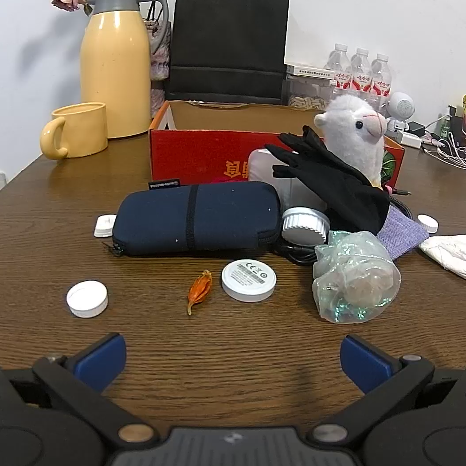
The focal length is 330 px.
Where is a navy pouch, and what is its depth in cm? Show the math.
Position in the image: (196, 218)
Edge pixels: (115, 219), (281, 219)
Size in pixels = 281 − 115 = 166 px
True size ≈ 14.0 cm
Depth = focal length × true size ÷ size in pixels = 330 × 14.0 ÷ 166 = 27.8 cm
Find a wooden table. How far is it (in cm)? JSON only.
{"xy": [12, 223], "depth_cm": 30.5}
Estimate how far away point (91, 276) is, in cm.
24.5
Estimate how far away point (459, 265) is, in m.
0.274
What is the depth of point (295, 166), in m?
0.258
